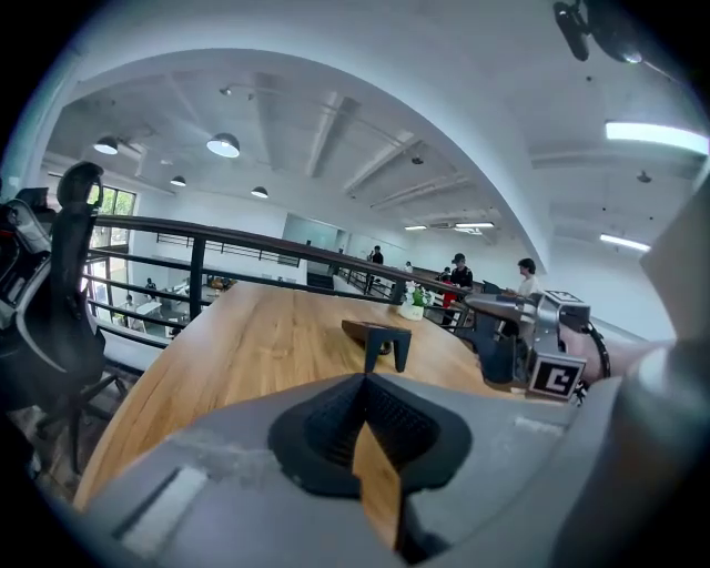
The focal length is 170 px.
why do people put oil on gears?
oil cuts down friction so the gears wear less and run smoothly.
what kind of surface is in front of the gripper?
it's a wooden table with a light brown grain.
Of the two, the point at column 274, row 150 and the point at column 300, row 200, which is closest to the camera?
The point at column 274, row 150.
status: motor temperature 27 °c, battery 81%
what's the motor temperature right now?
the motor temperature is 27 °c.
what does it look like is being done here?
handling a small dark object with grippers
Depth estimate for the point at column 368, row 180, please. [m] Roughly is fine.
3.9 metres.
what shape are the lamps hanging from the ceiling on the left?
round domes
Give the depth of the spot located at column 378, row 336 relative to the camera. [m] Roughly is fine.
0.3 metres.
